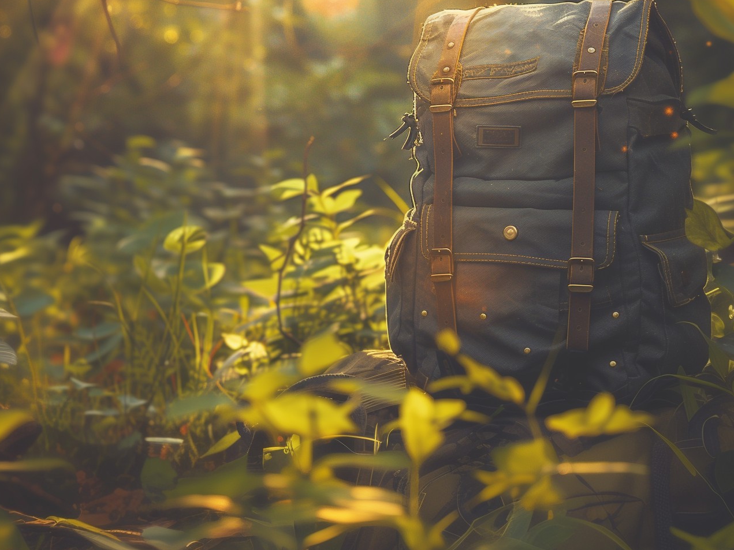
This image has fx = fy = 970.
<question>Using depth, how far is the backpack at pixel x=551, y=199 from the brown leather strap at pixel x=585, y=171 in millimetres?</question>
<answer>Looks like 53 millimeters.</answer>
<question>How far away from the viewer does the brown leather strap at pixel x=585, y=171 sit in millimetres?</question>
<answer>The brown leather strap at pixel x=585, y=171 sits about 1124 millimeters away.</answer>
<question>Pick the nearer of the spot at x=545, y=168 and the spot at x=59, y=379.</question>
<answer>Pretty sure it's the spot at x=545, y=168.</answer>
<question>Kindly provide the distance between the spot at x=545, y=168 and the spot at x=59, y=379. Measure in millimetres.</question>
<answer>My estimate is 837 millimeters.</answer>
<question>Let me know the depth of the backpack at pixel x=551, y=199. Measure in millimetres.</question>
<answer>It's about 1144 millimeters away.</answer>
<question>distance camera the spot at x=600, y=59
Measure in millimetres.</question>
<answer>Estimated at 1134 millimeters.</answer>
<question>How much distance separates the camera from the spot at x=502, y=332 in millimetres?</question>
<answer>Somewhere near 1145 millimeters.</answer>
